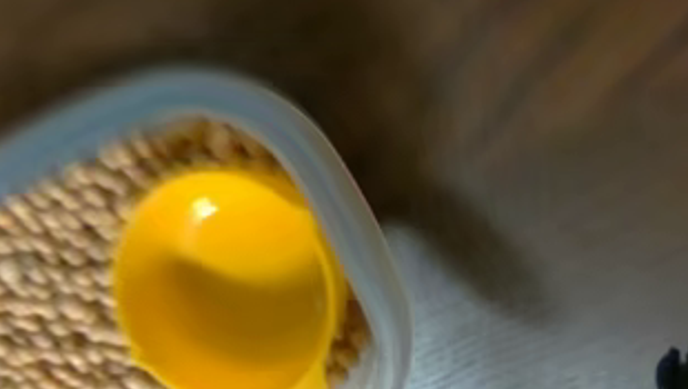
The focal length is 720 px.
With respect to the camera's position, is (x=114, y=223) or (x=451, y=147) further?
(x=451, y=147)

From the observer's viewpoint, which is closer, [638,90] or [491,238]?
[638,90]

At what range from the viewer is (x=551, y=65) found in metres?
0.229

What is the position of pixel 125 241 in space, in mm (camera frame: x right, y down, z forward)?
(-62, 13, 199)

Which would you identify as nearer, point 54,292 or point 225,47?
point 54,292

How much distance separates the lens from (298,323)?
0.646 feet

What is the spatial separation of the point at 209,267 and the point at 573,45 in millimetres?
129

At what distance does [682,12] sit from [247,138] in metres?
0.132

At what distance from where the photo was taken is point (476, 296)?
10.01 inches

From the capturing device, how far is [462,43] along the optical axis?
0.231 m

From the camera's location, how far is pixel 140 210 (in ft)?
0.660

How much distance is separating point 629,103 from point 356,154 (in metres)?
0.085

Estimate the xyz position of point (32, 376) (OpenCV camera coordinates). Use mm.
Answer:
(-101, 59, 223)

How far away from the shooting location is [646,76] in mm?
226

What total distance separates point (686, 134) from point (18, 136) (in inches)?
7.73

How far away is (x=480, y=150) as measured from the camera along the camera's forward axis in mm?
240

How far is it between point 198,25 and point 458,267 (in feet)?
0.396

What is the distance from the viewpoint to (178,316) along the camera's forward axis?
0.675 ft

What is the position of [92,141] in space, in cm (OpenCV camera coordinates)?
(-6.8, -1.4, 18.9)

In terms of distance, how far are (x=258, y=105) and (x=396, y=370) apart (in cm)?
7.5

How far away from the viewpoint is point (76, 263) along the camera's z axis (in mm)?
217
